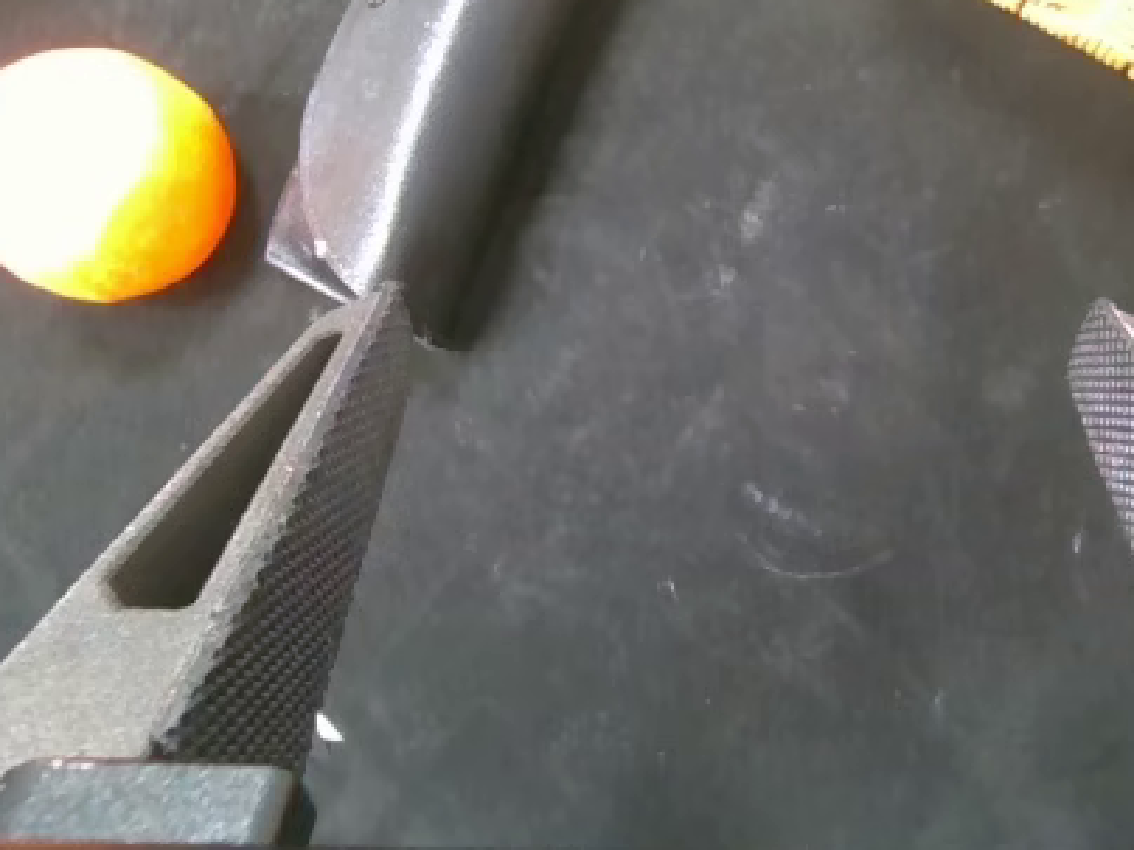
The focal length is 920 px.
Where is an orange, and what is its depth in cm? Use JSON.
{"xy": [91, 147], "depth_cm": 25.4}
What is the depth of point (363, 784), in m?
0.24
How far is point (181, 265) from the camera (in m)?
0.28
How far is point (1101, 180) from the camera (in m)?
0.23
